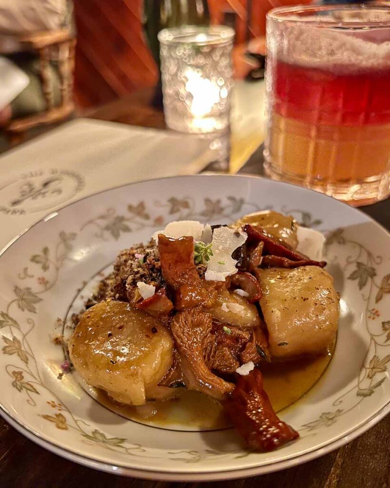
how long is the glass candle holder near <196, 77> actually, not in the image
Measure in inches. Estimated 3.6 in.
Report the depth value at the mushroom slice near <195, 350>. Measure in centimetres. That's 31.2 cm.
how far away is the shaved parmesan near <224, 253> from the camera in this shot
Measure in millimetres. 333 mm, roughly.
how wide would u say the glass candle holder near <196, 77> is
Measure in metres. About 0.059 m.
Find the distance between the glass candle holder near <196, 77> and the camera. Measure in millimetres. 556 mm, roughly.
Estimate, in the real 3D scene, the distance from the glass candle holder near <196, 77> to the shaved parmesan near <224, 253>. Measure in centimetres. It's about 26.5 cm.
